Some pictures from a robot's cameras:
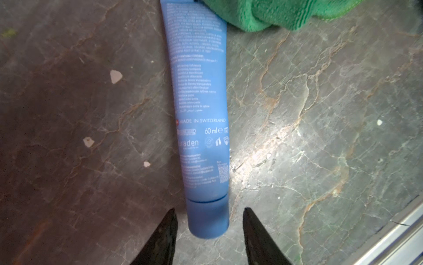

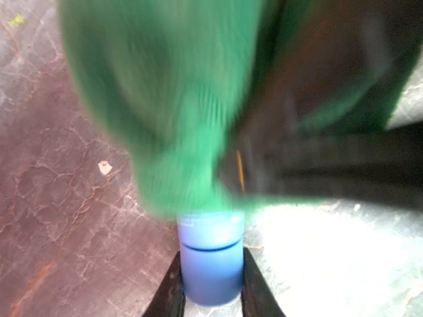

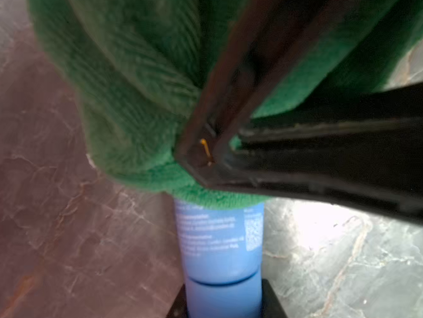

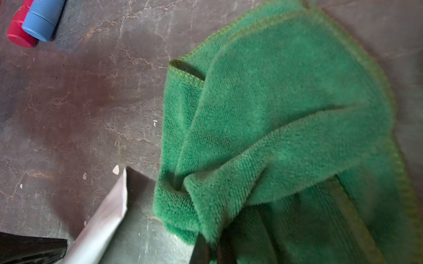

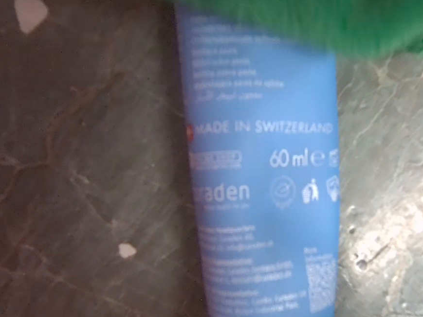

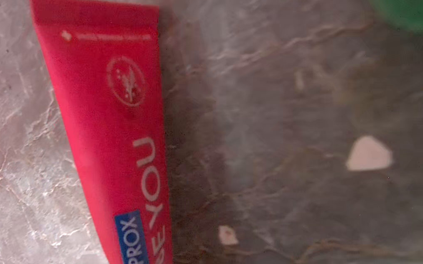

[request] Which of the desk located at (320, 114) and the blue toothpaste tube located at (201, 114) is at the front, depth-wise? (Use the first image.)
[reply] The blue toothpaste tube
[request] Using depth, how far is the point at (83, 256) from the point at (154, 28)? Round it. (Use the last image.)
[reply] 5 inches
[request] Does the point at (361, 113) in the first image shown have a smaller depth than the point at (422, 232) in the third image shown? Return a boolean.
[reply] False
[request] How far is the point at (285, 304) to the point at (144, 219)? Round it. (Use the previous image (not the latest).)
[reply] 2 inches
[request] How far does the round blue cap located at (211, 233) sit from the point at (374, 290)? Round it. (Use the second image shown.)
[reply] 4 inches
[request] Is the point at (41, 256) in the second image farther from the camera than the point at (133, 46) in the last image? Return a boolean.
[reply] True
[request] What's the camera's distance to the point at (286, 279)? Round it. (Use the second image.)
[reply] 4 inches
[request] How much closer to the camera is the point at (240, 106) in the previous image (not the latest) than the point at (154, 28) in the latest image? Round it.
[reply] 1 inch
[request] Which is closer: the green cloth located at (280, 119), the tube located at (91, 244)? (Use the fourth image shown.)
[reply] The green cloth
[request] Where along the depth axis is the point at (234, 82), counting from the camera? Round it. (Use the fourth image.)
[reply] 4 inches
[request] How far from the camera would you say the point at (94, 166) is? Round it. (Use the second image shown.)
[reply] 4 inches
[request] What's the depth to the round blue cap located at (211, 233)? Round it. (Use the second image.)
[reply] 3 inches
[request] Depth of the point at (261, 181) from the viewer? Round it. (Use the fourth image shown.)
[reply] 3 inches
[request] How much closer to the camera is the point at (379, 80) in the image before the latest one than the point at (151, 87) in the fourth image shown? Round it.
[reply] 3 inches
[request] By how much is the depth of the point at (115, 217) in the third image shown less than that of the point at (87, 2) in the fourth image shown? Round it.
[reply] 6 inches
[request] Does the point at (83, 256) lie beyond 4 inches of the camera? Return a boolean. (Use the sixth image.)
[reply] True
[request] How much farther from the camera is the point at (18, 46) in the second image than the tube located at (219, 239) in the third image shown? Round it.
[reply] 1 inch
